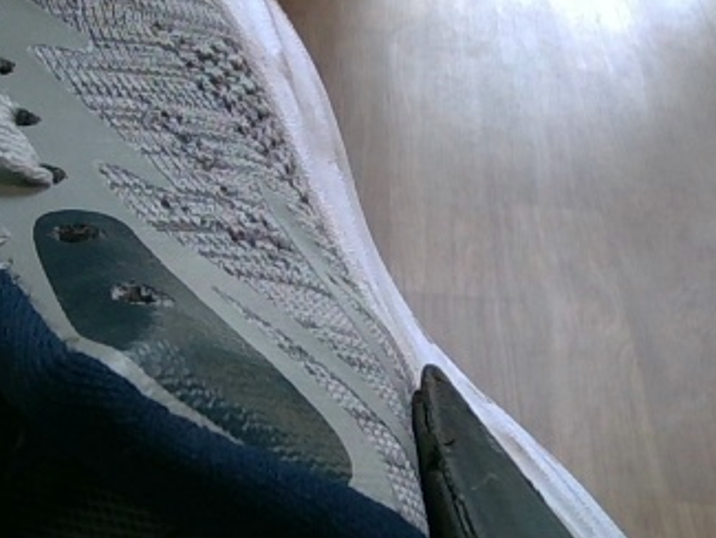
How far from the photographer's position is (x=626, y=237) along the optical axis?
85.8 cm

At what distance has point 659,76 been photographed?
3.524 feet

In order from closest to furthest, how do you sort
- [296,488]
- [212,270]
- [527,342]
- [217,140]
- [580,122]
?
[296,488] < [212,270] < [217,140] < [527,342] < [580,122]

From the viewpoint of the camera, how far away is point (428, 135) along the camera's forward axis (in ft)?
3.02

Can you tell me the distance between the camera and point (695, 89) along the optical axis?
1.06 meters

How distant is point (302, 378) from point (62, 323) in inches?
0.85

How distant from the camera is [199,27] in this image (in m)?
0.14

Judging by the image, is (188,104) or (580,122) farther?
(580,122)

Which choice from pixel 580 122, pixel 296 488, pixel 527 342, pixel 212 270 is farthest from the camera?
pixel 580 122

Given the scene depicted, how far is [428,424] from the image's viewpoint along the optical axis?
8.2cm

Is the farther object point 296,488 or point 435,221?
point 435,221

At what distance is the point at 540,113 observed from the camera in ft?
3.21

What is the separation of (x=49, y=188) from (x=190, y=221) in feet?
0.05

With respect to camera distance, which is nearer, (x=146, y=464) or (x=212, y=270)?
(x=146, y=464)

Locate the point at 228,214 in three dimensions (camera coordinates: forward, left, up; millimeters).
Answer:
(101, 15, 6)

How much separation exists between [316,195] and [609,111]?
94.9cm

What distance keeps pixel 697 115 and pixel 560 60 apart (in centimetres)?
17.1

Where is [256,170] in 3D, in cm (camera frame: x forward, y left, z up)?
(11.2, 1.3, 1.3)

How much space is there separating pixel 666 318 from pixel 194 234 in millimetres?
760

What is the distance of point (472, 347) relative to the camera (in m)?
0.74

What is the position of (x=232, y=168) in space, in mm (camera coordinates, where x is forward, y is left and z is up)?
(110, 16, 13)

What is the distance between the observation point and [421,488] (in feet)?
0.26

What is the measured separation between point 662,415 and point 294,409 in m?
0.70
